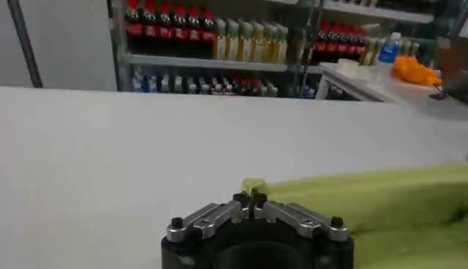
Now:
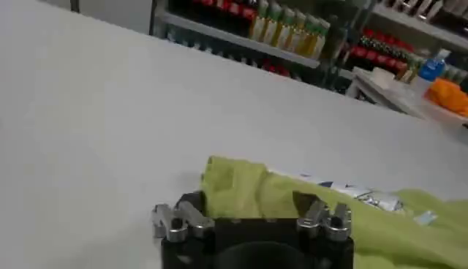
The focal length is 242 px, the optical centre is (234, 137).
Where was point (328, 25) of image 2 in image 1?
[286, 29]
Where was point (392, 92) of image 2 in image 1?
[360, 80]
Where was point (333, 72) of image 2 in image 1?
[301, 70]
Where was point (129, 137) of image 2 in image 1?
[138, 219]
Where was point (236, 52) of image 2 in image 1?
[205, 73]
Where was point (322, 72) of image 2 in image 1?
[292, 72]
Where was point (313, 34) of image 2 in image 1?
[274, 41]
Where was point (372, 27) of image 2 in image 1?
[326, 21]
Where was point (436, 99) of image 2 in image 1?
[400, 75]
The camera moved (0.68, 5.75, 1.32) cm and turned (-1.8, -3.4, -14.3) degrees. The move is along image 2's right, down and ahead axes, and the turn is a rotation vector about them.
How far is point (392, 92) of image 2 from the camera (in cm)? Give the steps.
Match in image 1: (360, 80)
Lens distortion: small
Without the rotation = (360, 80) rotated by (1.8, 3.4, 14.3) degrees = (391, 106)
Parallax in y = 106 − 92 = 14 px
Pixels from centre = 106 − 137 = -31 px
Depth = (focal length × move down − pixels from centre × move ahead) ÷ parallax = (242 × 5.75 − (-31) × 1.32) ÷ 14 = (1391.5 − (-40.92)) ÷ 14 = 1432.42 ÷ 14 = 102.3 cm
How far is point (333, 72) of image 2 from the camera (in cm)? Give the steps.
Match in image 1: (301, 70)
Lens distortion: small
Without the rotation = (301, 70) rotated by (1.8, 3.4, 14.3) degrees = (333, 81)
Parallax in y = 81 − 72 = 9 px, too small to triangulate
Depth by eye ≈ 131.5 cm
